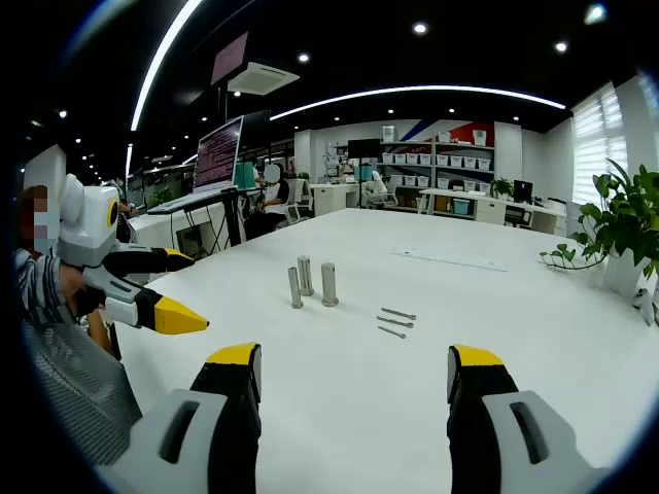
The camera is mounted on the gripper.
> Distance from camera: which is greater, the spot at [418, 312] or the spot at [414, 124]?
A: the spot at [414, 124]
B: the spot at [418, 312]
A
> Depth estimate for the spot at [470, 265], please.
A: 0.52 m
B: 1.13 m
A
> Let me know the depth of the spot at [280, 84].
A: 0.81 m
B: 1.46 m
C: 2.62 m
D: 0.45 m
C
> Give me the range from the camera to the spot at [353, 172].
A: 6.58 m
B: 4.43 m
B
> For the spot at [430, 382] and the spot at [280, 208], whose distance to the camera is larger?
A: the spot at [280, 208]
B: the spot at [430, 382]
A
